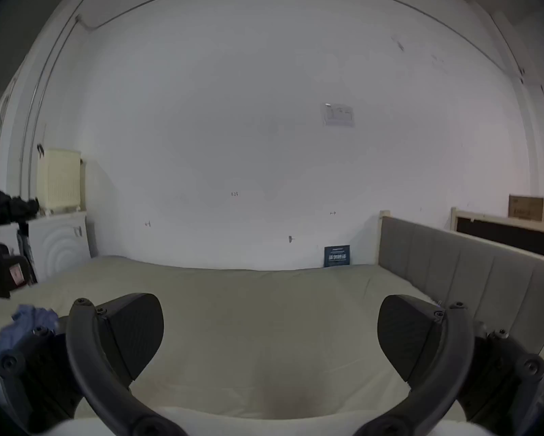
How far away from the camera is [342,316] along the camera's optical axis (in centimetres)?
64.7

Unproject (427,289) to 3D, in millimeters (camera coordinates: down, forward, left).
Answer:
(320, 616, -657)

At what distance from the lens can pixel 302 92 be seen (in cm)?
105.6

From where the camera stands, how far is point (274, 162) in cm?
112.2

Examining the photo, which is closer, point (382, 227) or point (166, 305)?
point (166, 305)

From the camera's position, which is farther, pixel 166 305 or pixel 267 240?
pixel 267 240

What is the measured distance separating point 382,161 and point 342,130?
0.344 m

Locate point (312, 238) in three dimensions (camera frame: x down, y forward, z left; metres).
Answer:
(0.132, 1.183, -0.254)

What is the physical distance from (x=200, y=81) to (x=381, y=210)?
1513 mm

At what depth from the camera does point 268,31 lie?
97.1cm

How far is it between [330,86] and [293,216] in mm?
902

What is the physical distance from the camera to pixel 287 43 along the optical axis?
0.990m

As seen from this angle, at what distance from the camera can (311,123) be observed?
1088mm

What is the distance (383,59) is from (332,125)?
2.641ft

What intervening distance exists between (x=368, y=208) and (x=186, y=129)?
1.299 metres

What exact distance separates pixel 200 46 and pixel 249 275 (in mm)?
1656

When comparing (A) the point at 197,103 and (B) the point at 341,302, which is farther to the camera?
(A) the point at 197,103

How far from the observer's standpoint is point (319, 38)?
0.973 meters

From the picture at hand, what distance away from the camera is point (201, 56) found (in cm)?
101.2

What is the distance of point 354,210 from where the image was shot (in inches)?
45.70

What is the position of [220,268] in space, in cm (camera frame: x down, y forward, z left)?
(33.1, 120.0, 33.1)
